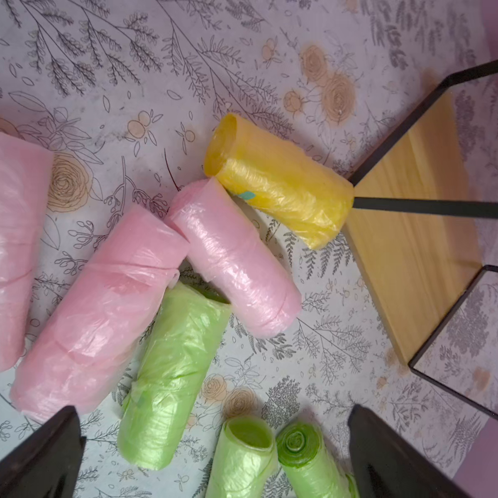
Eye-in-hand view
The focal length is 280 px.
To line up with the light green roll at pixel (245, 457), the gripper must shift right.
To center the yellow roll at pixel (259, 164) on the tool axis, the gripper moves 2.9 centimeters to the right and 5.2 centimeters up.
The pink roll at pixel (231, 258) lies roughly 12.9 centimeters from the fingertips.
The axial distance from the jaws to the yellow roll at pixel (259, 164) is 15.4 centimeters.
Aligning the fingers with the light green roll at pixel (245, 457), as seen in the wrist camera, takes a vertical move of 18.9 centimeters down.
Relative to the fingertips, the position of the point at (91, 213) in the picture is higher.
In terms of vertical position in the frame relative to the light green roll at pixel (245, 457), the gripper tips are further up.
